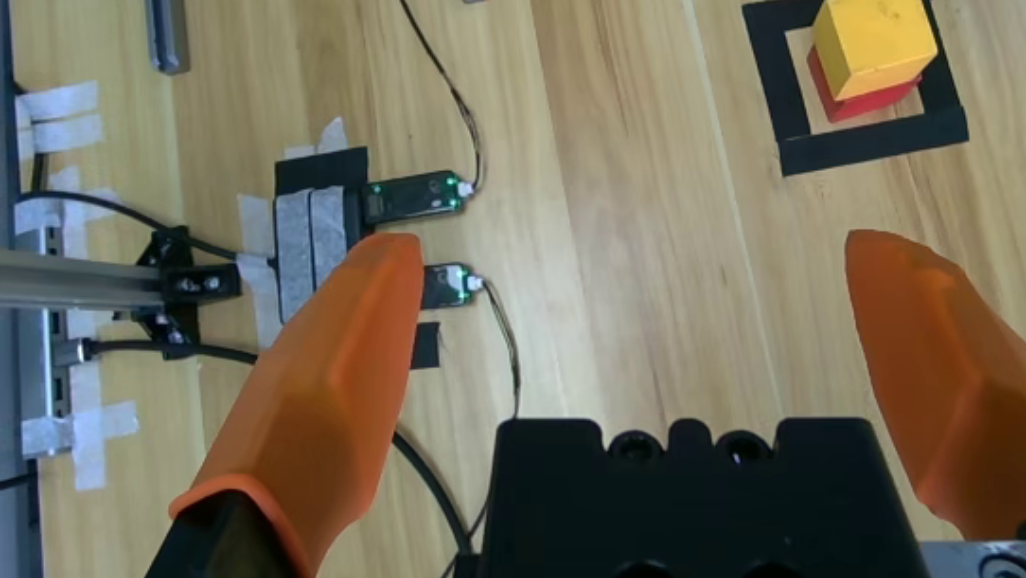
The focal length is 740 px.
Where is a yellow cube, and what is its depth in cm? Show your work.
Location: (877, 44)
Opposite edges: (819, 52), (928, 22)
Span in pixels = √((928 - 819)² + (52 - 22)²) = 113 px
Actual span ≈ 5.1 cm
Depth = focal length · actual span / span in pixels = 740 · 5.1 / 113 = 33.4 cm
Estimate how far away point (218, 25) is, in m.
0.449
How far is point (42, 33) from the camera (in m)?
0.459
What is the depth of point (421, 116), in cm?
42.9
